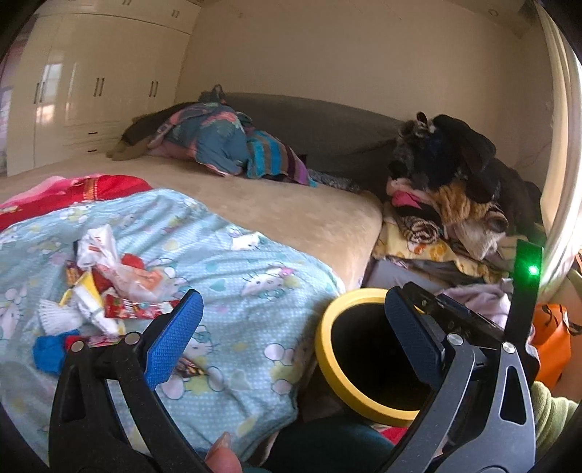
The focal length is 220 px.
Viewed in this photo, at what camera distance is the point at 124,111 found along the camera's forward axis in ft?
6.034

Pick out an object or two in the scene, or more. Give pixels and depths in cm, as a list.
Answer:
- Hello Kitty blanket (232,291): 35.0 cm

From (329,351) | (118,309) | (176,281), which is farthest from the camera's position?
(176,281)

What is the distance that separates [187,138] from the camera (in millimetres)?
1075

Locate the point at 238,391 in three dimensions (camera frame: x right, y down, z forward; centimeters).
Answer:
(-5.6, 16.7, 18.7)

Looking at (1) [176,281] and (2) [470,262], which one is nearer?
(1) [176,281]

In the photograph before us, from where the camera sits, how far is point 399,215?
1.024 m

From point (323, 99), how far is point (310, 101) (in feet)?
0.437

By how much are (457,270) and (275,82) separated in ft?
6.926

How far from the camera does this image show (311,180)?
4.129 feet

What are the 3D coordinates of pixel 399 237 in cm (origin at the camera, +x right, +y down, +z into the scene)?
(51.0, 2.6, 96.4)

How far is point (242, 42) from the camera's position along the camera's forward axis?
70.92 inches

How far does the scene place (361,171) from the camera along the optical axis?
1.501 m

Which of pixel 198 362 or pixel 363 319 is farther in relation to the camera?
pixel 363 319

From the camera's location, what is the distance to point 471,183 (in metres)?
0.719

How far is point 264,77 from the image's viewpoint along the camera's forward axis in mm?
1844

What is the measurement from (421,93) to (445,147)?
93.8cm

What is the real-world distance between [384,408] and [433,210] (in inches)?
38.73
